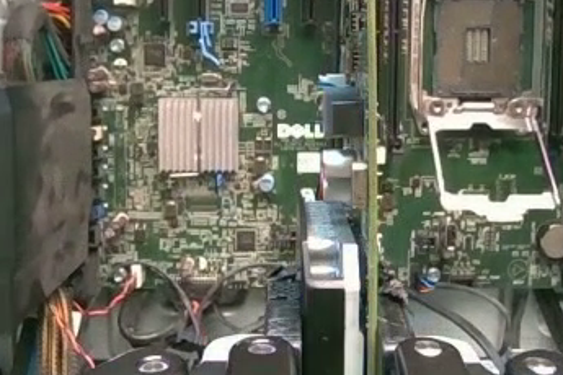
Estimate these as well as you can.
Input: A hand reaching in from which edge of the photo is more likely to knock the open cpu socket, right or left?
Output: Right
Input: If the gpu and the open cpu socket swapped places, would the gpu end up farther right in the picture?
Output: Yes
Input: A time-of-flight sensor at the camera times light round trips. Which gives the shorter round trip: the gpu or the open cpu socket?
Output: The gpu
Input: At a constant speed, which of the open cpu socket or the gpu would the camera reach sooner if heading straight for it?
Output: The gpu
